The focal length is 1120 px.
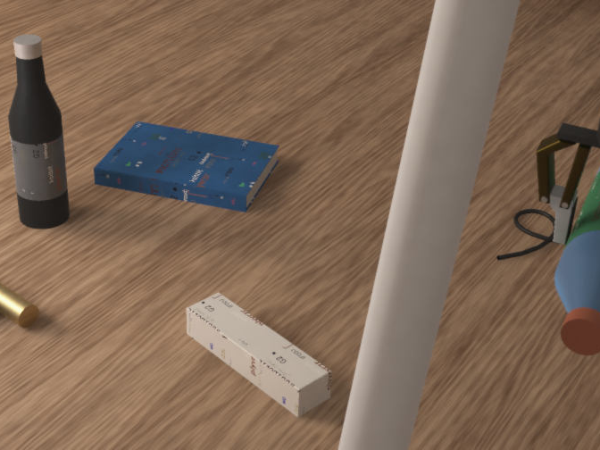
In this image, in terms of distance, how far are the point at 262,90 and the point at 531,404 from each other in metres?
0.76

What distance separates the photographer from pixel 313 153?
153.2 cm

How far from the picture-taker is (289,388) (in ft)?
3.51

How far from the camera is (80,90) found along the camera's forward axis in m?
1.67

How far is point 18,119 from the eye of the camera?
4.170 feet

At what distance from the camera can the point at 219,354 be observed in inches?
45.15

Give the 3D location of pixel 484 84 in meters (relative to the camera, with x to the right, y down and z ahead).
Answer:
(0.090, -0.068, 0.541)

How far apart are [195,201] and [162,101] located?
295 mm

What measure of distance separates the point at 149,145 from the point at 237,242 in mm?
231

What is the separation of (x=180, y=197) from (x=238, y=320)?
30.8cm

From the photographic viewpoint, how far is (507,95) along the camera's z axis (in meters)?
1.71

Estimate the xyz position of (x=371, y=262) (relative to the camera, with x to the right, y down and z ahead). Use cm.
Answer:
(8.4, 4.5, 130.9)

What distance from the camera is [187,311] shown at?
3.820ft

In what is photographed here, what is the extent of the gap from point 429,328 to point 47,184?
31.86 inches

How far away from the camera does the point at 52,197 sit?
132.6cm

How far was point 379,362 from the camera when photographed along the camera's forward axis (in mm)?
608

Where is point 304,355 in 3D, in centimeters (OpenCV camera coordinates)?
(0.5, 12.9, 110.3)
